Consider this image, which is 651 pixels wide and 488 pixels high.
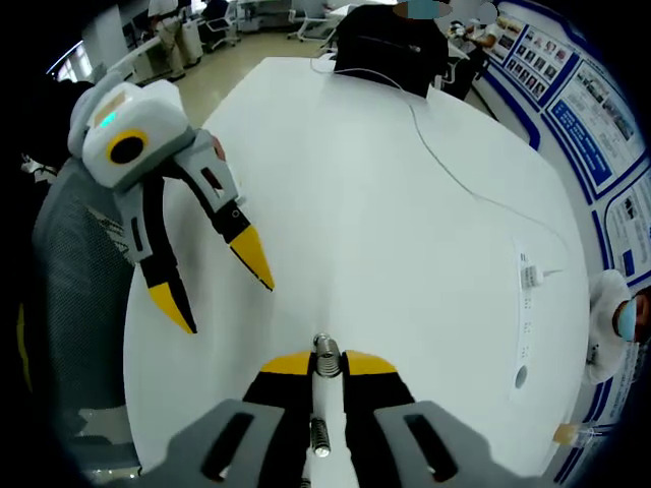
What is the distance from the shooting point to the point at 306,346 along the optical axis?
196mm

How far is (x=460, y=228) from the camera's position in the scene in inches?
10.37

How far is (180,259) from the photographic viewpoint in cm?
20.7

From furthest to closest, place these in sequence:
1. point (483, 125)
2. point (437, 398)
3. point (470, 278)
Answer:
1. point (483, 125)
2. point (470, 278)
3. point (437, 398)

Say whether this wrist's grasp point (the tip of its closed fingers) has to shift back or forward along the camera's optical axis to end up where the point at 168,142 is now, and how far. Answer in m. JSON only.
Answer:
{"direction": "back", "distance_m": 0.031}

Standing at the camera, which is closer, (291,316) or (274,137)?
(291,316)

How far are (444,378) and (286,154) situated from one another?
1.159 ft

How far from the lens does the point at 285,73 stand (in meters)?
0.352

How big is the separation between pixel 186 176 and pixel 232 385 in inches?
7.83

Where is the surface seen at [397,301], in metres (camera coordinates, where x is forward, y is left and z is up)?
(0.221, -0.074, -0.054)

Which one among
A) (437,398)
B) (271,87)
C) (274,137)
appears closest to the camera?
(437,398)

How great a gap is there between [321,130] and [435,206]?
202mm

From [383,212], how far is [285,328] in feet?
0.572

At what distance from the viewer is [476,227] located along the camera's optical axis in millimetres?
269

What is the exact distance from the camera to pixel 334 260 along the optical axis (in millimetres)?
228

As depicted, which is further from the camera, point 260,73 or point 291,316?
point 260,73

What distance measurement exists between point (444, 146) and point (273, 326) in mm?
395

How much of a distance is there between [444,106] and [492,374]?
56.7cm

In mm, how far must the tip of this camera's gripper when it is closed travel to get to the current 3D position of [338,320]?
83

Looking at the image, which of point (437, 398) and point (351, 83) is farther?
point (351, 83)

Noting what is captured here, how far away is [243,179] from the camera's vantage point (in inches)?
9.76

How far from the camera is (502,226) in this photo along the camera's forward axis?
280mm

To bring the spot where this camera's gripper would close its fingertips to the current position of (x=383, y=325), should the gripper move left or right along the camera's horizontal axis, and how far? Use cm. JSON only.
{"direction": "right", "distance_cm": 5.4}

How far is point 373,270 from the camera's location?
229 millimetres

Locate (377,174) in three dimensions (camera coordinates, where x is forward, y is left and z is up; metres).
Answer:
(0.273, -0.066, 0.105)

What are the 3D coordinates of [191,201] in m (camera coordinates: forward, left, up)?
(0.230, 0.177, 0.064)

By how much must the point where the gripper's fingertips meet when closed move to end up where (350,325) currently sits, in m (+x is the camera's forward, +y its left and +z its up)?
(0.082, -0.017, -0.014)
